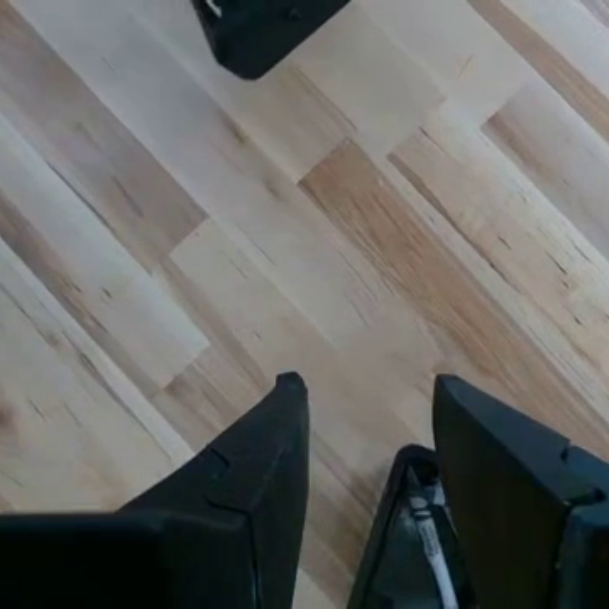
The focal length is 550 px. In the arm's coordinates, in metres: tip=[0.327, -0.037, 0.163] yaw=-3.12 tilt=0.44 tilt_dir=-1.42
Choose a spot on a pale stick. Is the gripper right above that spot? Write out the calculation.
Pale stick: at (433, 548)
Where the gripper would land: (369, 367)
Error right in the picture ≈ 0.032 m
Error up in the picture ≈ -0.089 m
Picture right, in the arm's axes = (cos(yaw), sin(yaw)) = (cos(-3.12), sin(-3.12)) = (-1.000, -0.022)
Picture up, in the arm's axes = (-sin(yaw), cos(yaw)) = (0.022, -1.000)
Move = error right × picture right + error up × picture up = 0.032 × (-1.000, -0.022) + (-0.089) × (0.022, -1.000) = (-0.034, 0.088) m
New position = tip + move = (0.327, -0.037) + (-0.034, 0.088) = (0.293, 0.051) m
Distance to move = √((-0.034)² + 0.088²) = 0.094 m
Lined up (within 0.02 m)? 0.094 ≥ 0.02, so no
